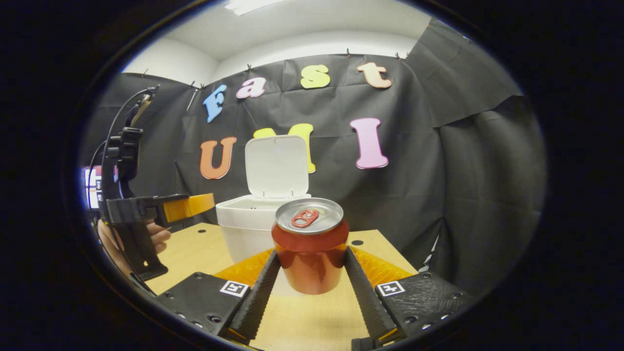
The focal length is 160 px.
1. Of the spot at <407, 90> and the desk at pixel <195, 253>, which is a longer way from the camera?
The spot at <407, 90>.
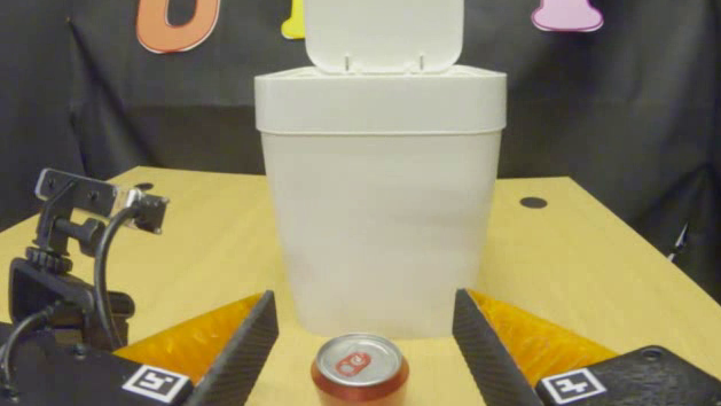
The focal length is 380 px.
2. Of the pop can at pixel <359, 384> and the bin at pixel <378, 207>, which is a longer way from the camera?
The bin.
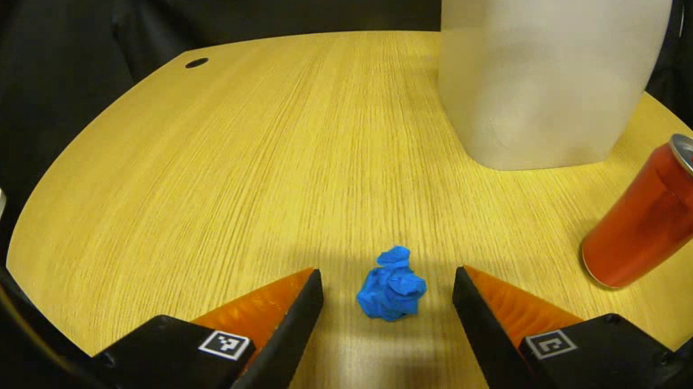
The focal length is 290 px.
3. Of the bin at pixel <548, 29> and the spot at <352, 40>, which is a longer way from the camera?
The spot at <352, 40>.
